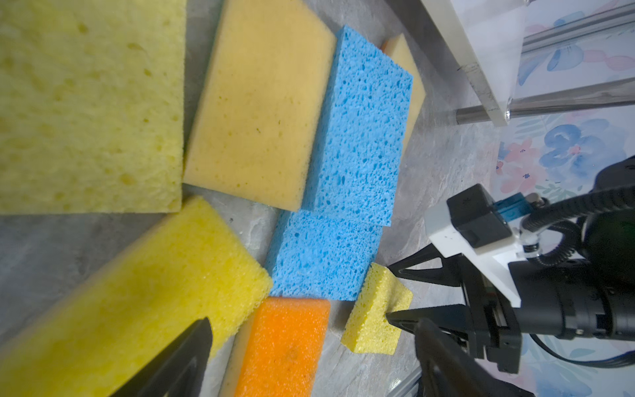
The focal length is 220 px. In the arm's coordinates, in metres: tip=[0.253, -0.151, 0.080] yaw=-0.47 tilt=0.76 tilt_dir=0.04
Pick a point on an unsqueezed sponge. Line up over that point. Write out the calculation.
Unsqueezed sponge: pixel (351, 182)
Spot straight below the gripper: (254, 286)
Error right in the image: about 0.071 m
Error up in the image: about 0.057 m
Image right, in the arm's axes = (cos(yaw), sin(yaw)) = (cos(-0.47), sin(-0.47)) = (0.892, -0.453)
Image up, in the arm's axes = (-sin(yaw), cos(yaw)) = (0.453, 0.892)
Move = error right * image right + error up * image up = 0.071 * (0.892, -0.453) + 0.057 * (0.453, 0.892) = (0.089, 0.019) m
New position = tip + move = (0.253, -0.151) + (0.089, 0.019) = (0.342, -0.132) m
Distance to move = sqrt(0.089^2 + 0.019^2) = 0.091 m
Already lined up (within 0.02 m)? 0.091 >= 0.02, so no
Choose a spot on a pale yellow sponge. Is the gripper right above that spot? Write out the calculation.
Pale yellow sponge: pixel (369, 335)
Spot straight below the gripper: (254, 286)
Error right in the image: about 0.115 m
Error up in the image: about -0.082 m
Image right, in the arm's axes = (cos(yaw), sin(yaw)) = (cos(-0.47), sin(-0.47)) = (0.892, -0.453)
Image up, in the arm's axes = (-sin(yaw), cos(yaw)) = (0.453, 0.892)
Move = error right * image right + error up * image up = 0.115 * (0.892, -0.453) + (-0.082) * (0.453, 0.892) = (0.065, -0.125) m
New position = tip + move = (0.253, -0.151) + (0.065, -0.125) = (0.318, -0.276) m
Distance to move = sqrt(0.065^2 + (-0.125)^2) = 0.141 m
Lined up (within 0.02 m)? 0.141 >= 0.02, so no
